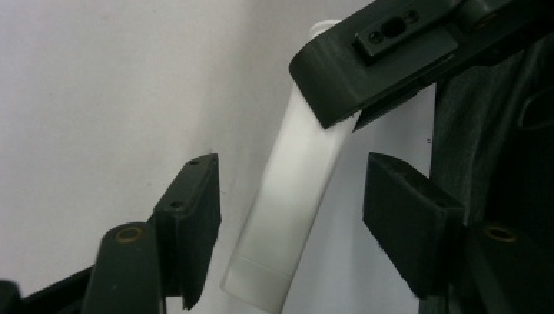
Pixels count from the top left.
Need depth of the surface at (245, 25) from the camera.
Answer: Approx. 172mm
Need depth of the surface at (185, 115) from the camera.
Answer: Approx. 158mm
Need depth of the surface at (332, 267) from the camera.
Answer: Approx. 155mm
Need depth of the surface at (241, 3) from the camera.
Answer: Approx. 174mm
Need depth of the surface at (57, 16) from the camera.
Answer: Approx. 158mm
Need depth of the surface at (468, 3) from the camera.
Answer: Approx. 76mm
